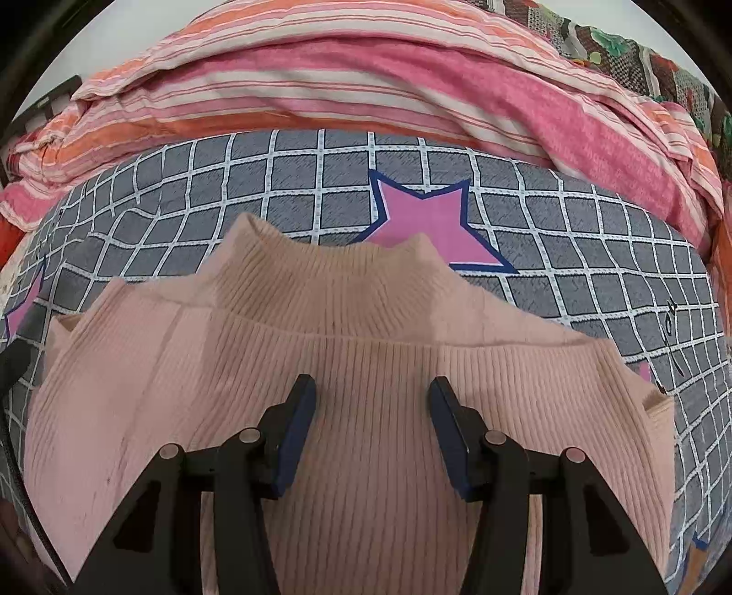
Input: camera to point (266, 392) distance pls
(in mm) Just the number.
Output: 117
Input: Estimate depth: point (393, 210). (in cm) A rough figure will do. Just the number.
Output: 20
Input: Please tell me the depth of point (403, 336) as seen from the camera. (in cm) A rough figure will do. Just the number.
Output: 14
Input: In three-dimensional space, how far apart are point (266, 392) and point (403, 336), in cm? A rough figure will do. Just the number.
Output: 7
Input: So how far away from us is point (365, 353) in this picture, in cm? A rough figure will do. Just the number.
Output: 13
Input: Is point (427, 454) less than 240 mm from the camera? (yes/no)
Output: yes
